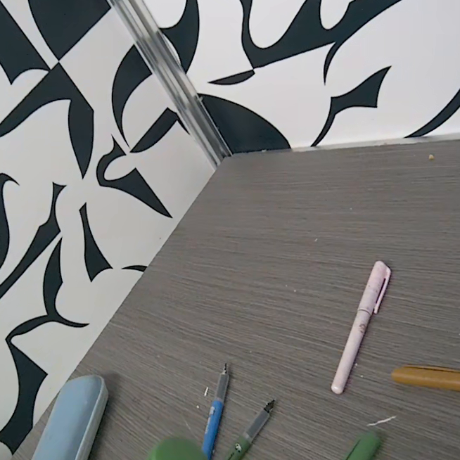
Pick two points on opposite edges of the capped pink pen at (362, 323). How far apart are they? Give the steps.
True size ≈ 13.6 cm
Edges: (337, 394), (385, 262)
Apparent size = √((385 − 337)² + (394 − 262)²) = 140 px
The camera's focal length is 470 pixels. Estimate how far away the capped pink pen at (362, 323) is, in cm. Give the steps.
Depth = focal length × true size ÷ apparent size = 470 × 13.6 ÷ 140 = 45.7 cm
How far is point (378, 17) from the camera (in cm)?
54.2
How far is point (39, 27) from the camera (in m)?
0.677
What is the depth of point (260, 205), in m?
0.682
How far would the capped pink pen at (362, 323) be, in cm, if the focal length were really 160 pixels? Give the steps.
Depth = focal length × true size ÷ apparent size = 160 × 13.6 ÷ 140 = 15.5 cm
